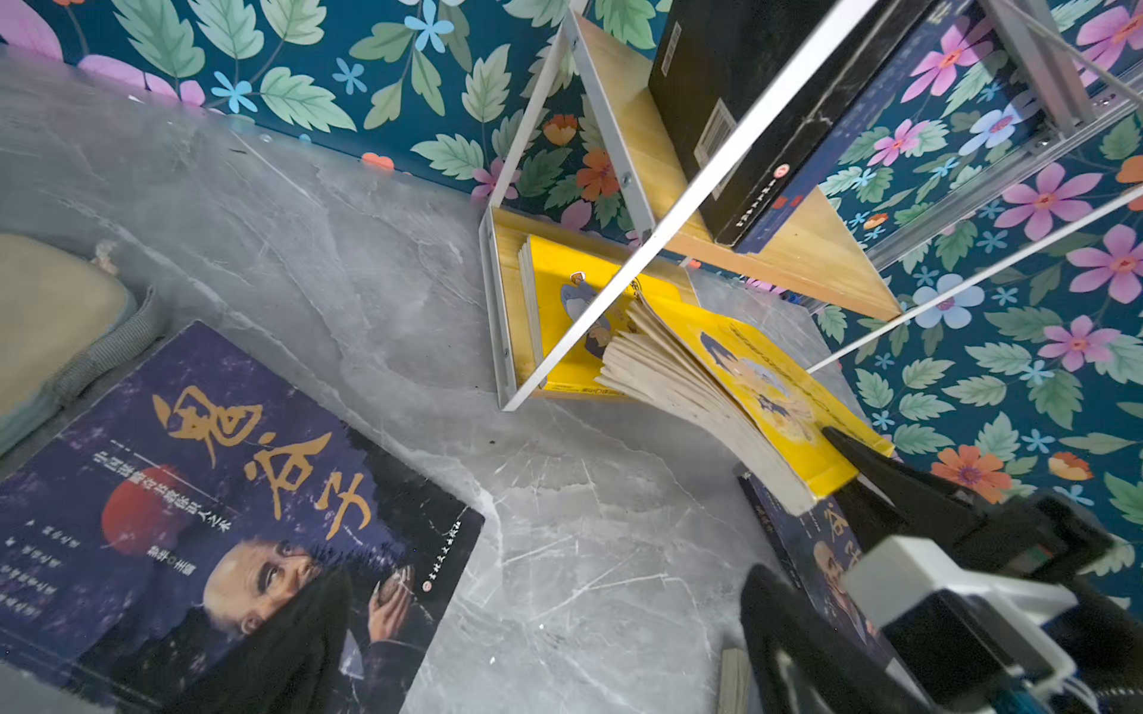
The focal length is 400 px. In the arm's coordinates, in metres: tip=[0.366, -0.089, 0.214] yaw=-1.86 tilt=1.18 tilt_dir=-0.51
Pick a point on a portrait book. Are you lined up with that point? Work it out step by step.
Portrait book: pixel (216, 494)
Going straight down, the gripper lands at: (387, 652)
Gap right in the picture ≈ -0.106 m
Gap up in the picture ≈ 0.063 m
Picture right, in the arm's axes = (cos(yaw), sin(yaw)) = (cos(-1.86), sin(-1.86)) = (-0.285, -0.958)
Picture up, in the arm's axes = (-sin(yaw), cos(yaw)) = (0.958, -0.285)
Move = gap right × picture right + gap up × picture up = -0.106 × (-0.285, -0.958) + 0.063 × (0.958, -0.285) = (0.091, 0.084) m
Target = tip + move = (0.366, -0.089) + (0.091, 0.084) = (0.457, -0.005) m
Distance to move = √(0.091² + 0.084²) = 0.124 m
Lined up (within 0.02 m)? 0.124 ≥ 0.02, so no
